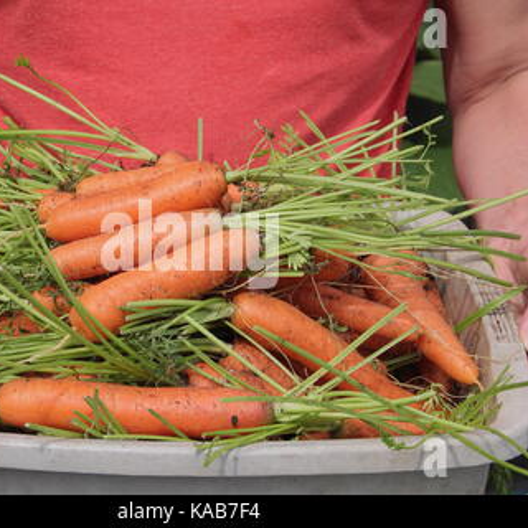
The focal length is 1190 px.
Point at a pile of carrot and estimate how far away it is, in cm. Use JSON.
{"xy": [264, 319], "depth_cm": 71.9}
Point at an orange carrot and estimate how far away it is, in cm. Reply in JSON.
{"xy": [129, 405], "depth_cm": 68.8}
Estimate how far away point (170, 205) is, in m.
0.745
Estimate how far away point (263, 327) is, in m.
0.719
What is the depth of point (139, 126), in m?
0.926
